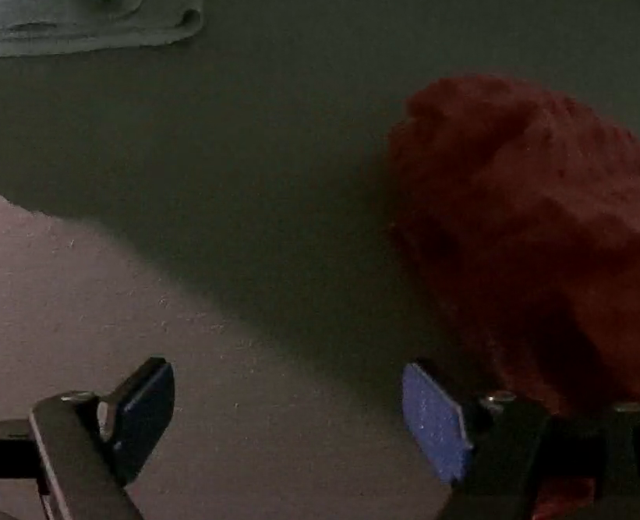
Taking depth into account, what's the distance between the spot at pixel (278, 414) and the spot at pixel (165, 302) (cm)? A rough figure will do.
6
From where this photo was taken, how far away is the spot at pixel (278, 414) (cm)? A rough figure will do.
22
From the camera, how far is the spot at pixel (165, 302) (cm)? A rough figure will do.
23
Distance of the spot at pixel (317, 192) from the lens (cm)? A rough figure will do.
27
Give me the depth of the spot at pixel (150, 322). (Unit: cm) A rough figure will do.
23
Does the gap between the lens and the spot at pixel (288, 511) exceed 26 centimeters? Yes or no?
No
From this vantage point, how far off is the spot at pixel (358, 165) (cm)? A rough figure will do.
28
